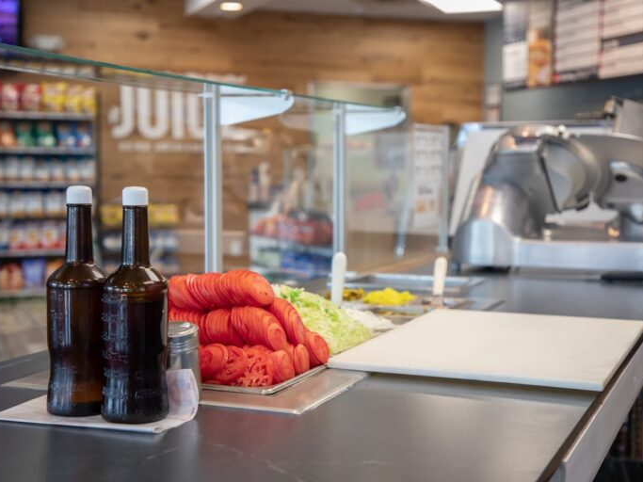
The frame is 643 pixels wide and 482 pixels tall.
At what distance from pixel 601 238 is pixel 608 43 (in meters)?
3.72

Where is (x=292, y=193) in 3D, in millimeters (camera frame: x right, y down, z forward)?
(-162, -264, 4468)

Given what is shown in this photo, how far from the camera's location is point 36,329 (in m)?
5.45

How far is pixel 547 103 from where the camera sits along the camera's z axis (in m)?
7.22

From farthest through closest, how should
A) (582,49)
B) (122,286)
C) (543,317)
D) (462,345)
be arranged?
(582,49) → (543,317) → (462,345) → (122,286)

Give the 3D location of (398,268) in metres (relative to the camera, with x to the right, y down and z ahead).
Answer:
(0.28, 0.10, 2.95)

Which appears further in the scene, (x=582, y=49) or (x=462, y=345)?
(x=582, y=49)

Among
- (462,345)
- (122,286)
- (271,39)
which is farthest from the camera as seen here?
(271,39)

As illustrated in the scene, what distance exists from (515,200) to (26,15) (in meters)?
5.75

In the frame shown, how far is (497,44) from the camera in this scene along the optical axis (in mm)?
8375

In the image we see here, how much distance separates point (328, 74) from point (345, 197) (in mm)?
5519

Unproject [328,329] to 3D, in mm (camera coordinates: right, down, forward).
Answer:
(11, 149, 1349)

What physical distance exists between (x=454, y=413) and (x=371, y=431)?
5.3 inches

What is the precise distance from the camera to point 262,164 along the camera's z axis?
4.20m

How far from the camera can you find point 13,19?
6685 millimetres

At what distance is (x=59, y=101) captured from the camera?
6800 millimetres

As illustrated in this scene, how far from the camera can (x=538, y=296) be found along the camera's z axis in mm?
2159

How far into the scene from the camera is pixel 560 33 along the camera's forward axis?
6.36 metres

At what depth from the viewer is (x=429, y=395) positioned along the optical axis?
3.55ft

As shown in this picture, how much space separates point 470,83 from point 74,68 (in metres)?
3.98

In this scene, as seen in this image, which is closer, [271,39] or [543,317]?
[543,317]

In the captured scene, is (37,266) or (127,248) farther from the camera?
(37,266)

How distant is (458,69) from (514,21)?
5.41ft
